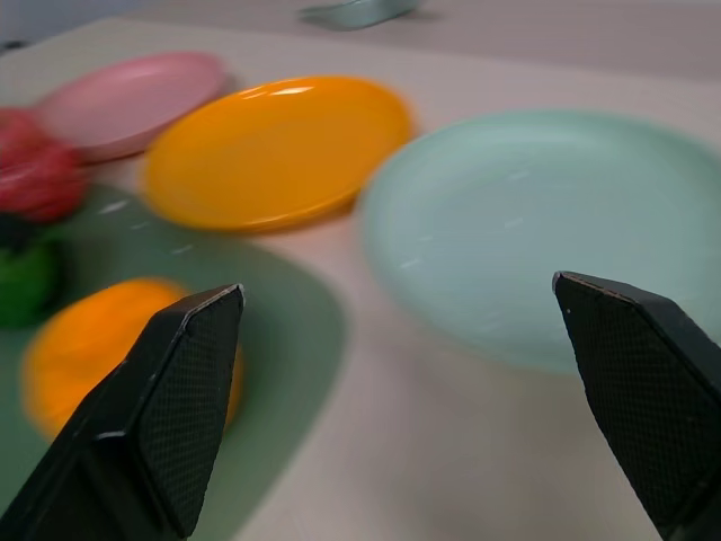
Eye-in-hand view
Query: Give me the range from the camera to the point at [588, 294]. (Unit: cm) No need to be exact. Leave out the unit.
Result: 9
Query: Would you say the point at [52, 209] or the point at [255, 258] is farther from the camera?
Result: point at [52, 209]
Query: From the camera's viewpoint, is the point at [189, 370] closer in than the point at [437, 154]?
Result: yes
Query: quick q: the point at [148, 365] farther from cam than the point at [313, 354]?
Result: no
Query: If you measured straight from the point at [255, 258] to the point at [588, 294] with a ruler, what would you get? (Unit: cm) No need to be exact. Leave out the unit.
Result: 20
